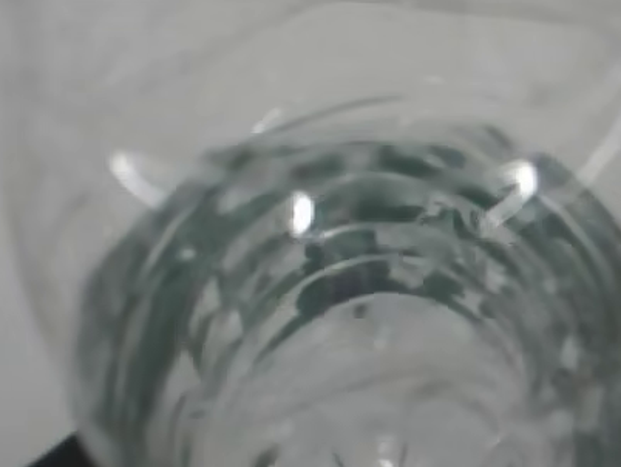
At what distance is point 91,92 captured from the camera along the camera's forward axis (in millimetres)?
410

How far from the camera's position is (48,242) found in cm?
32.2

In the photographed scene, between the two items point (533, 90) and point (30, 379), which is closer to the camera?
point (30, 379)

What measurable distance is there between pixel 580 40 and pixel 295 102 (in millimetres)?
174

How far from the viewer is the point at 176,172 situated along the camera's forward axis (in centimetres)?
35.3

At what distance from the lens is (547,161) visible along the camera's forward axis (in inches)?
13.72

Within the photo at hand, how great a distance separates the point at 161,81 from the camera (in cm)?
41.8

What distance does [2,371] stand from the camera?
27.2cm

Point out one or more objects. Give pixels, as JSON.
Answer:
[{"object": "bottle", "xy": [359, 314]}]

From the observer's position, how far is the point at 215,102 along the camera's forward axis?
0.401m

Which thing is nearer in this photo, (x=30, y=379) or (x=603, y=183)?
(x=30, y=379)

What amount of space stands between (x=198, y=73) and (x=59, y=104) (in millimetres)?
73

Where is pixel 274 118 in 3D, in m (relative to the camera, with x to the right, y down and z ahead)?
(-0.019, -0.059, 0.390)

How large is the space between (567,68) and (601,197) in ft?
0.376

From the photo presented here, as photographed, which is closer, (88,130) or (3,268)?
(3,268)

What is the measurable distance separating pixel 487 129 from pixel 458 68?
0.198 ft

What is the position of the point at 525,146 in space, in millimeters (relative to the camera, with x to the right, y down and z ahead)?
(105, -42, 360)

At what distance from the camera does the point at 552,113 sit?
381 mm
